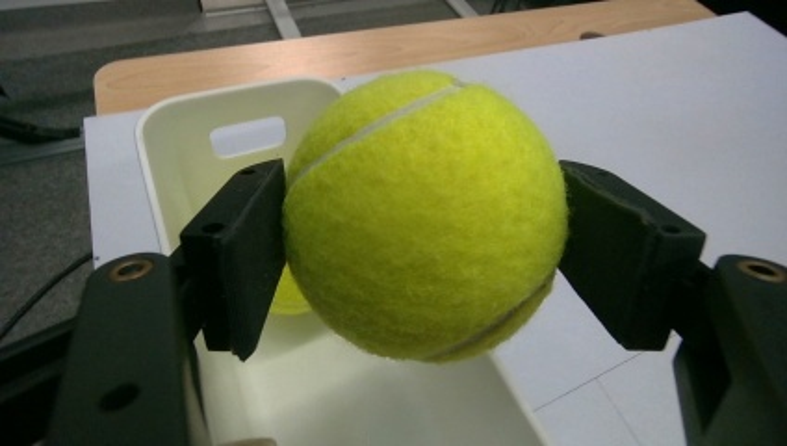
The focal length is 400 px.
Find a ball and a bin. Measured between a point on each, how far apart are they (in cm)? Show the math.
Ball: at (427, 214), depth ≈ 7.8 cm
Bin: at (175, 140), depth ≈ 20.3 cm
Difference in the image plane ≈ 12.4 cm
Depth difference = 20.3 - 7.8 = 12.5 cm
Distance = √(difference in the image plane² + depth difference²) = √(12.4² + 12.5²) = 17.6 cm
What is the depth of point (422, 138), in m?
0.08
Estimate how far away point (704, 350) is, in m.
0.07
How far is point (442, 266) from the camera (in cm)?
7.9
